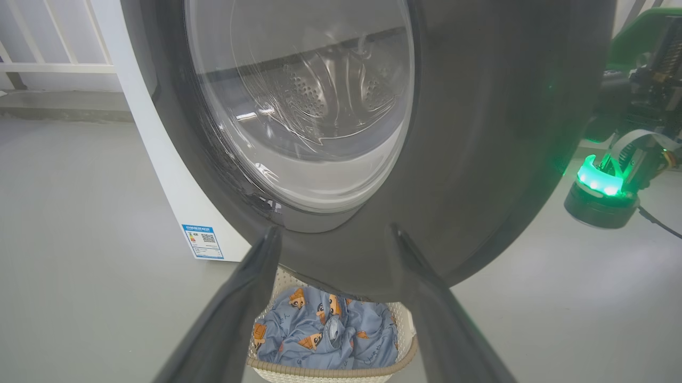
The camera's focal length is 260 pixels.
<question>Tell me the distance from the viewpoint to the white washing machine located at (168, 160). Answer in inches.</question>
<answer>About 17.6 in.</answer>
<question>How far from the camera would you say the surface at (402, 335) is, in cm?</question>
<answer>About 43.6 cm.</answer>
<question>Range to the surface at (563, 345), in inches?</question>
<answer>About 20.0 in.</answer>
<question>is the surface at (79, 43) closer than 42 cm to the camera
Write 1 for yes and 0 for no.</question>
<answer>0</answer>
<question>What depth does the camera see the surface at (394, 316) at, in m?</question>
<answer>About 0.486 m.</answer>
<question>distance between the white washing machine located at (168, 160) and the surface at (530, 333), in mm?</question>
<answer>About 769 mm.</answer>
